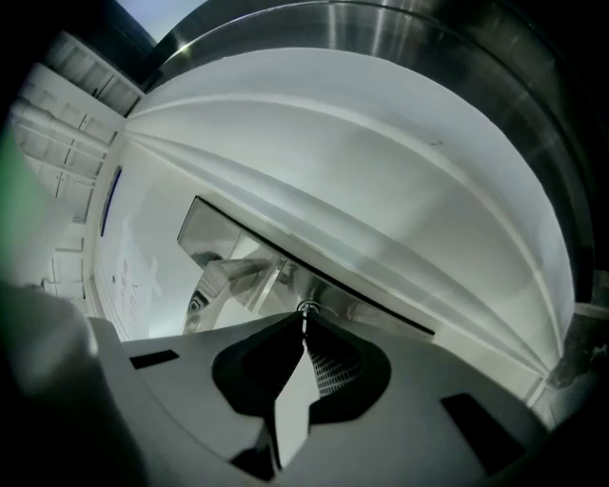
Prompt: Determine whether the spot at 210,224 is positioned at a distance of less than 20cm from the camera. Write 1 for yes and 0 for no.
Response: 1

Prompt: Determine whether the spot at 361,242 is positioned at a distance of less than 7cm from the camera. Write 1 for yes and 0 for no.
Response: 0

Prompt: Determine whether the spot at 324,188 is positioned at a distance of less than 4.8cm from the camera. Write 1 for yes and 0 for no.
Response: 0

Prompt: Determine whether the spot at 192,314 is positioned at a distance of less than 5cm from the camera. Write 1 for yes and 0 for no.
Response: 0

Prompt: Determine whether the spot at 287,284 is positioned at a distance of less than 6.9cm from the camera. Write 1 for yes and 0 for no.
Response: 0

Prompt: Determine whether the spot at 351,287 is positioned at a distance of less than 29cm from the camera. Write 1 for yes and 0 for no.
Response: 1

